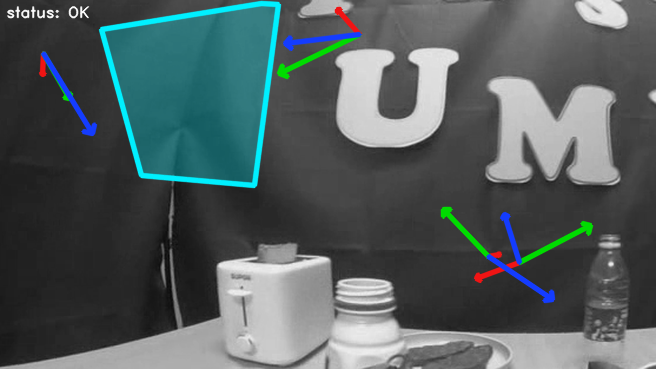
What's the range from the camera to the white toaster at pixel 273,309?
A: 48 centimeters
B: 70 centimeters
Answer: A
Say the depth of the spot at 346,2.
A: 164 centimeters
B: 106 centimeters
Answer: B
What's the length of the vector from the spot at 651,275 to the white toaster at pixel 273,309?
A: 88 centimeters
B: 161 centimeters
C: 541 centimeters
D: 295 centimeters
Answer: A
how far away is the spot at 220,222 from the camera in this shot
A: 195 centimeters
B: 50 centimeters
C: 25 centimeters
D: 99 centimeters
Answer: D
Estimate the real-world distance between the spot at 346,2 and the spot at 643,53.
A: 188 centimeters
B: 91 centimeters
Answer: B
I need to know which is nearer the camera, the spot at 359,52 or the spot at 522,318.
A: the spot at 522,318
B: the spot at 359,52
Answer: A
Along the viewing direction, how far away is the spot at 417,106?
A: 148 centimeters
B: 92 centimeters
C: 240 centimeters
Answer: B
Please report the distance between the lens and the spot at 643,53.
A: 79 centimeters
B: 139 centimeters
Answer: A
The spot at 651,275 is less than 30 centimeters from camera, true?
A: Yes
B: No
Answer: B
